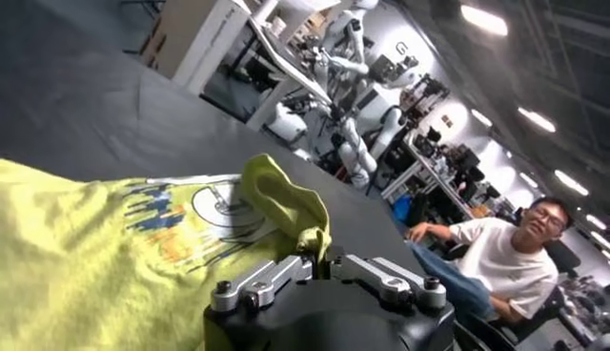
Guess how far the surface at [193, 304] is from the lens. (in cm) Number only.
26.2
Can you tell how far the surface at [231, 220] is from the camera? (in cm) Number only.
37.8
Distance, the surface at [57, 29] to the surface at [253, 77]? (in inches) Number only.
131.6
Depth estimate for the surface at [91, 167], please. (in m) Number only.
0.291
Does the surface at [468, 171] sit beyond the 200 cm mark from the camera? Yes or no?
Yes
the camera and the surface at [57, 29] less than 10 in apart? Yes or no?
No
